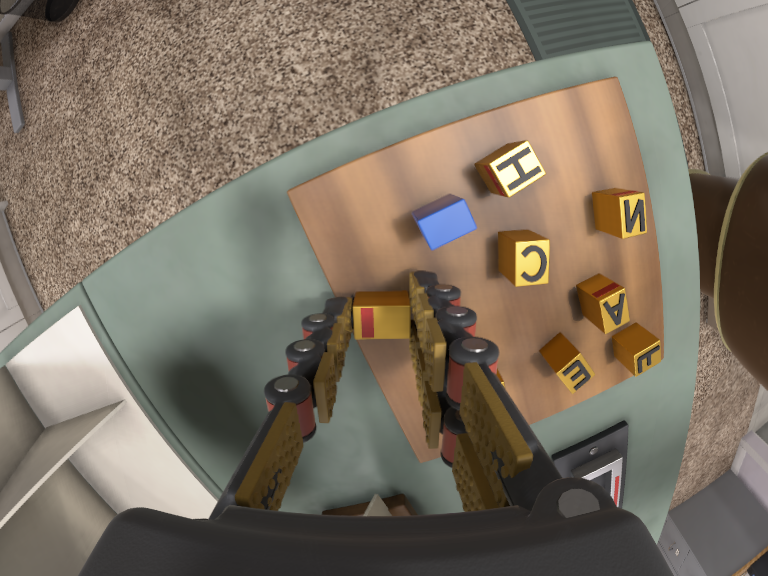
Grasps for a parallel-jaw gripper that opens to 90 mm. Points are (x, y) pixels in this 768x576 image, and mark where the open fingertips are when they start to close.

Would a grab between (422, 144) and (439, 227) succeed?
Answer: No

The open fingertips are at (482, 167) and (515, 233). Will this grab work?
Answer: No

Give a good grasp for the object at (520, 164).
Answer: [[459, 122], [539, 211]]

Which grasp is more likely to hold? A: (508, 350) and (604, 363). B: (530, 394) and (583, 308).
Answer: A

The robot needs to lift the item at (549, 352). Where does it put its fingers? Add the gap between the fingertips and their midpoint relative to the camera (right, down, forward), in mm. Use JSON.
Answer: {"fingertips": [[535, 377], [586, 334]], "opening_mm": 41, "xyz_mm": [108, 41, 199]}

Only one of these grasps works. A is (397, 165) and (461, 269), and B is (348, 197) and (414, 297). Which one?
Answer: A

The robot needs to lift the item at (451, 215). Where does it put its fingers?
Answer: [[421, 181], [453, 248]]

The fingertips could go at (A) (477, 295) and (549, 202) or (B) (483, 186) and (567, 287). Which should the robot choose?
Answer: A

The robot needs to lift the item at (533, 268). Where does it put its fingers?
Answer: [[479, 256], [551, 248]]

